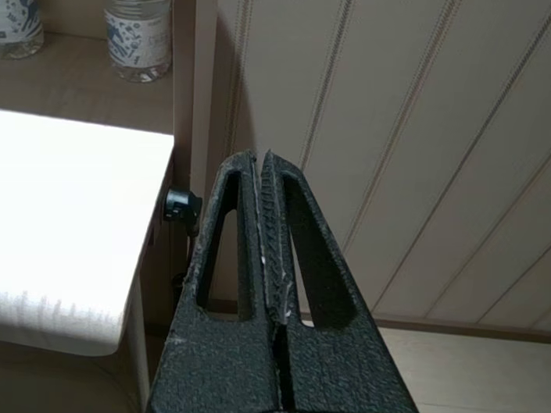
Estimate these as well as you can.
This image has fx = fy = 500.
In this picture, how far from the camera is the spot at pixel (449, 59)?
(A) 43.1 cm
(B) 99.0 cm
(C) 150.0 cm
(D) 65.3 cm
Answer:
D
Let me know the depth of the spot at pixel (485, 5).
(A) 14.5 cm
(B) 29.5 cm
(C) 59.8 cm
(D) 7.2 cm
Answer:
C
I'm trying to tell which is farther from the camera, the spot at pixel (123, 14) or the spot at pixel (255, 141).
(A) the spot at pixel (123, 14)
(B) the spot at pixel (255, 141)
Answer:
B
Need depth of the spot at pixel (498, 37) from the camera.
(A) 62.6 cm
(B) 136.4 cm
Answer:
A
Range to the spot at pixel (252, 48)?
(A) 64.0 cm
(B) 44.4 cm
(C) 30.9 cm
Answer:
A
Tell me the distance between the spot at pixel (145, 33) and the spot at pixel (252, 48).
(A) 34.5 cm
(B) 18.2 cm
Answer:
B
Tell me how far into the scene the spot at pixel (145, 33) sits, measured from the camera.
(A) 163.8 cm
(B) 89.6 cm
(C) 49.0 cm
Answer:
C
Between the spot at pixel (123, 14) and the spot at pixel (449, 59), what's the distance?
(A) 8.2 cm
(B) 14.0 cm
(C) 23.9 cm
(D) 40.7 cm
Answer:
D
